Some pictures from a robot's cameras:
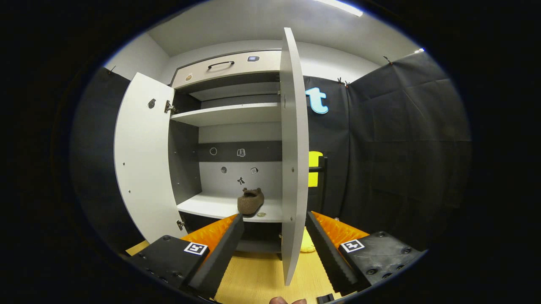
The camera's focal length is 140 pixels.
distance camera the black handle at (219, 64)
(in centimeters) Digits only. 39.6
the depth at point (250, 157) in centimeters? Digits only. 73.3
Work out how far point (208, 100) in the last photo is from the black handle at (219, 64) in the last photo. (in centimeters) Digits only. 32.7
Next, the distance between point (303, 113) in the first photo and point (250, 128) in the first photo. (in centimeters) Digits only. 59.1
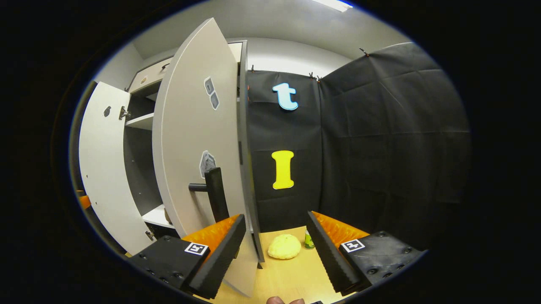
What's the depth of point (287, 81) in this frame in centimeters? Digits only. 103.7
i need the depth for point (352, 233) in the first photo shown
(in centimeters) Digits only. 7.8
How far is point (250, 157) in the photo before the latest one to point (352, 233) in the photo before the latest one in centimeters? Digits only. 68.2
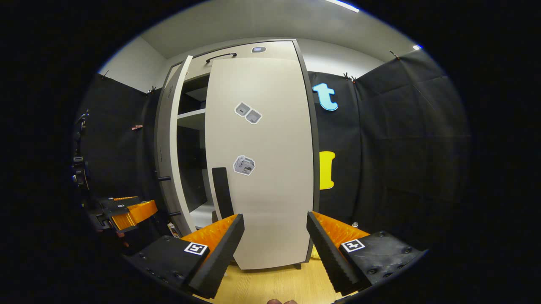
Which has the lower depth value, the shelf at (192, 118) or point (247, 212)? point (247, 212)
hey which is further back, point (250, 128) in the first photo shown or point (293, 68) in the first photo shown point (250, 128) in the first photo shown
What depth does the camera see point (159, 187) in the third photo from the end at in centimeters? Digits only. 35.7
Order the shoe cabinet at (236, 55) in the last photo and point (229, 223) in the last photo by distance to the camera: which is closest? point (229, 223) in the last photo
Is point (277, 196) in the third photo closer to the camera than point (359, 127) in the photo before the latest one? yep
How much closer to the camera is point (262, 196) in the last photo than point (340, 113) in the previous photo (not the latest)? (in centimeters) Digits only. 55.1
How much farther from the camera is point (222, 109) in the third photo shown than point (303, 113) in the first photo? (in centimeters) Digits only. 13.7
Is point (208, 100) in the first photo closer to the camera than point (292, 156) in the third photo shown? nope
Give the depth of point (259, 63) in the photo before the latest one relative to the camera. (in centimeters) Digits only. 96.9
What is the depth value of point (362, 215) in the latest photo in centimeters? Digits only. 91.2
